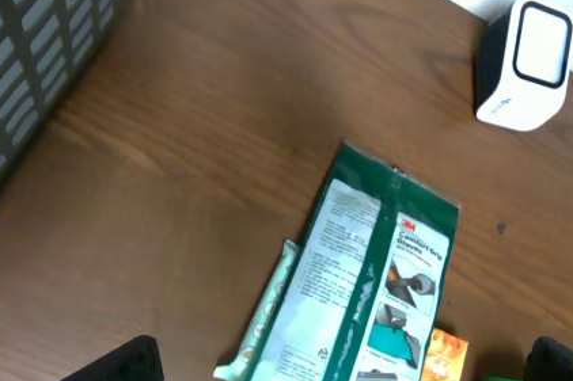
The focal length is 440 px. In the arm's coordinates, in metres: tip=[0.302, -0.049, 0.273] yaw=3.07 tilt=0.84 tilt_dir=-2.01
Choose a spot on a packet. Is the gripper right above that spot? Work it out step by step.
Packet: at (364, 320)
Where the gripper would land: (201, 350)
Offset right in the image ≈ 0.123 m
Offset up in the image ≈ 0.024 m
Image right, in the arm's axes = (cos(yaw), sin(yaw)) = (cos(3.07), sin(3.07)) = (-0.997, 0.072)
Image up, in the arm's axes = (-sin(yaw), cos(yaw)) = (-0.072, -0.997)
Move = offset right · image right + offset up · image up = 0.123 · (-0.997, 0.072) + 0.024 · (-0.072, -0.997) = (-0.124, -0.015) m
Goal = tip + move = (0.302, -0.049) + (-0.124, -0.015) = (0.178, -0.064) m
Length of the move = √((-0.124)² + (-0.015)²) = 0.125 m
Lined up (within 0.02 m)? 0.125 ≥ 0.02, so no
